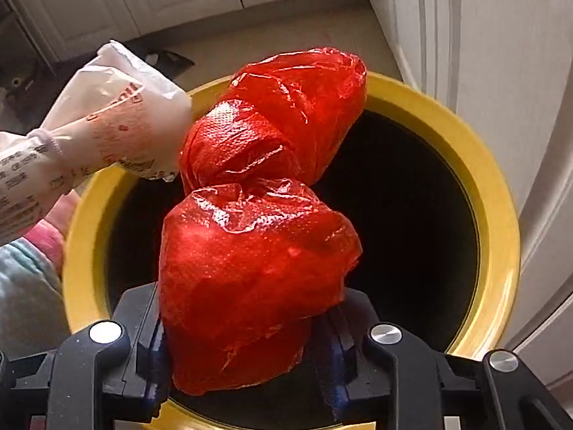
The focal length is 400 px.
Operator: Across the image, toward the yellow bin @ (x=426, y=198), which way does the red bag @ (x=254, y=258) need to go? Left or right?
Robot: right
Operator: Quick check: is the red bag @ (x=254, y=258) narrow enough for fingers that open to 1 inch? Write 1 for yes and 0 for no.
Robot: 0
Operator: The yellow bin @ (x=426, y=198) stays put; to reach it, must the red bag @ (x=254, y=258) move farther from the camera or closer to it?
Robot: farther
